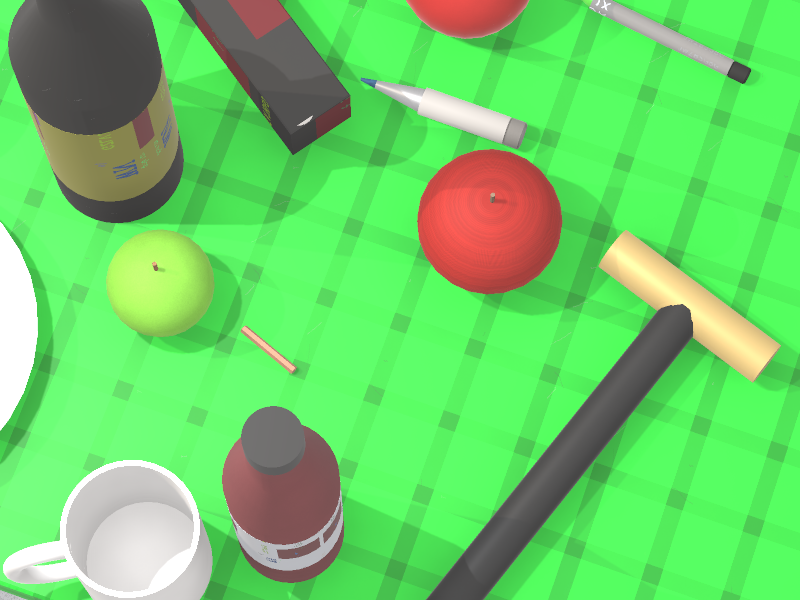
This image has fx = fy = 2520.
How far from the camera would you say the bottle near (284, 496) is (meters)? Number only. 1.25
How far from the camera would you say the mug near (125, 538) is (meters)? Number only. 1.41
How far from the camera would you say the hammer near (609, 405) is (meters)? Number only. 1.41
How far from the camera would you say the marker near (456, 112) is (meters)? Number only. 1.47
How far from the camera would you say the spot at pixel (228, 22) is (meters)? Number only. 1.46
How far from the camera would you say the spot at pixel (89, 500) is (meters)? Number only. 1.36
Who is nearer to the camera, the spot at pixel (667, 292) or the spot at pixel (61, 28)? spot at pixel (61, 28)
